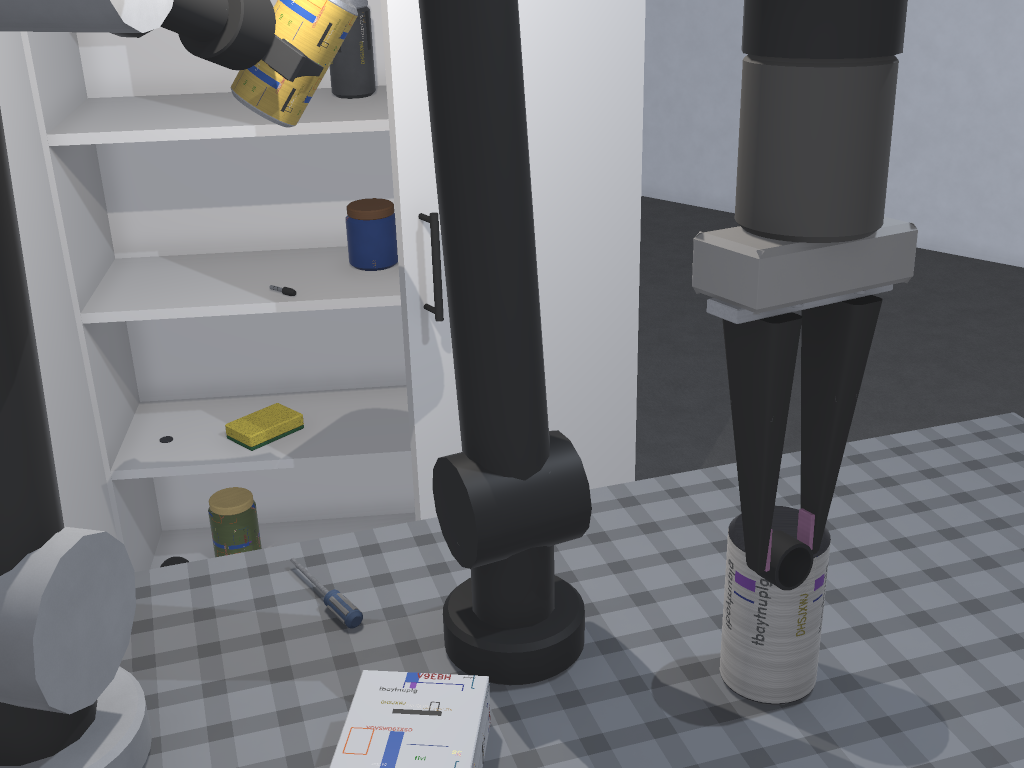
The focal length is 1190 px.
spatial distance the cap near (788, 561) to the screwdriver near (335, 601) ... 45.0 centimeters
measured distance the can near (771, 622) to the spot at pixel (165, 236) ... 143.3 centimeters
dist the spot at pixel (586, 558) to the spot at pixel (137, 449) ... 113.1 centimeters
